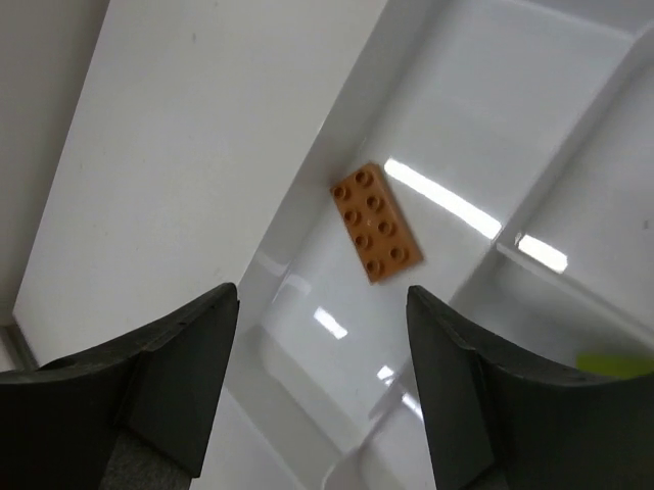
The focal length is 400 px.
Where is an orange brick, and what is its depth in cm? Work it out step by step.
Pixel: (376, 223)
Edge pixels: (350, 173), (398, 272)
Size in the image = √((398 − 350)² + (272 − 173)²) = 110 px
Real size ≈ 6.2 cm
Distance from the camera = focal length × real size ÷ size in the image = 400 × 6.2 ÷ 110 = 22.5 cm
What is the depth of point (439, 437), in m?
0.099
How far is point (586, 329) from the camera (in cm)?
17.3
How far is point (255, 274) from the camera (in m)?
0.249
